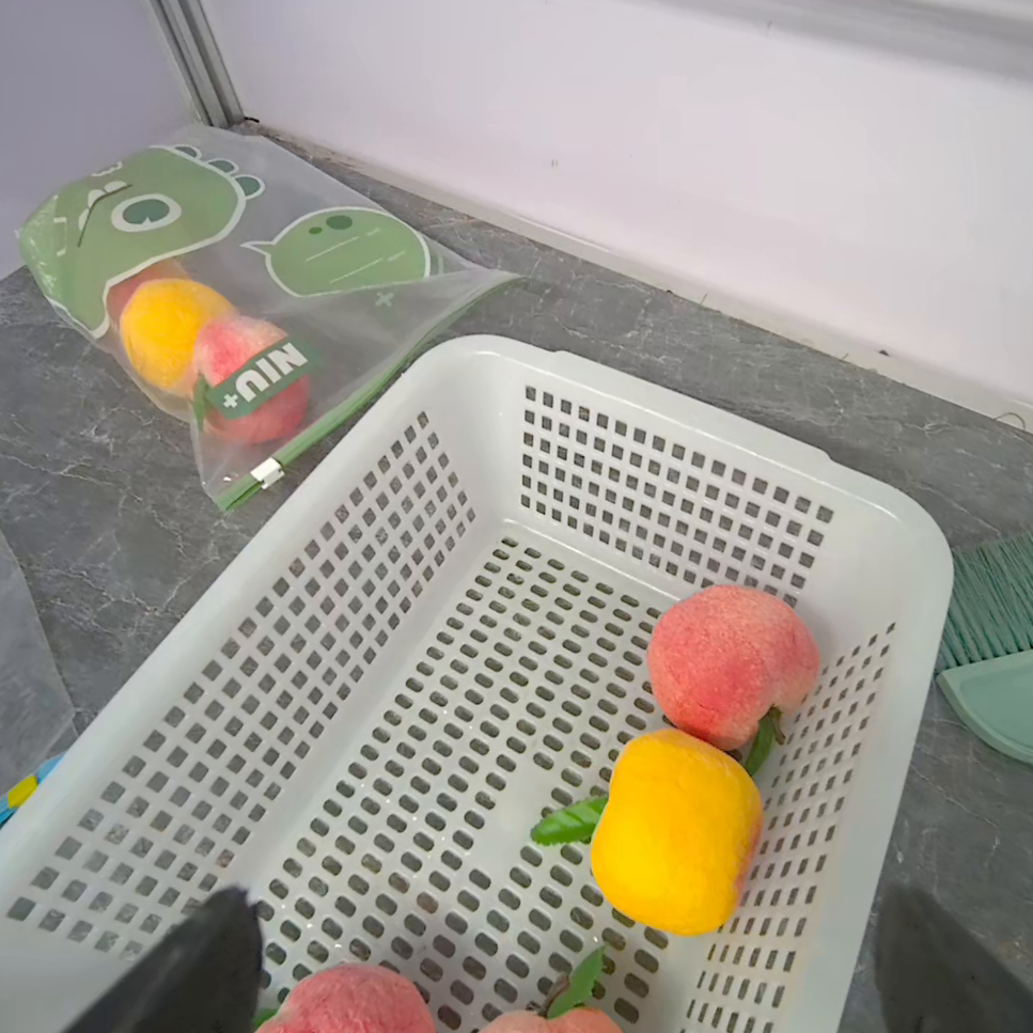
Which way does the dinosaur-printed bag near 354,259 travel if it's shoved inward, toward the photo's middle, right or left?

right

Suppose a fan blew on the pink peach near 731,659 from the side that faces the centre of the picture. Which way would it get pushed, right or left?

right

